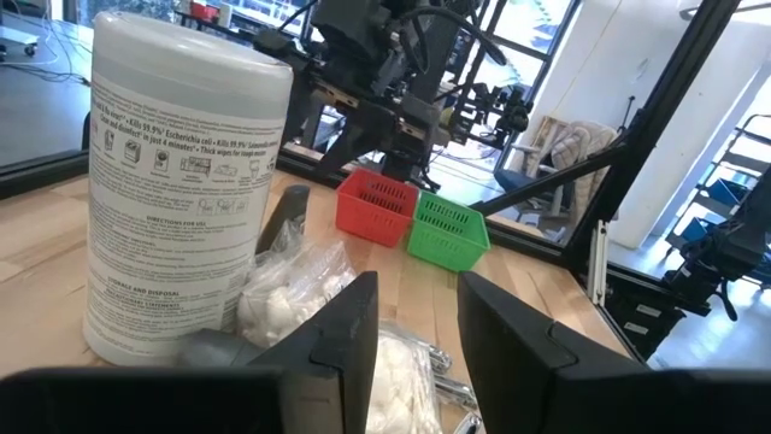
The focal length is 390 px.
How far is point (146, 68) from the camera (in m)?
0.19
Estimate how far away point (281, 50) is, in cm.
33.6
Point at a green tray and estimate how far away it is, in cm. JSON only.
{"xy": [448, 236], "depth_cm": 52.8}
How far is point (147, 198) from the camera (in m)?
0.21
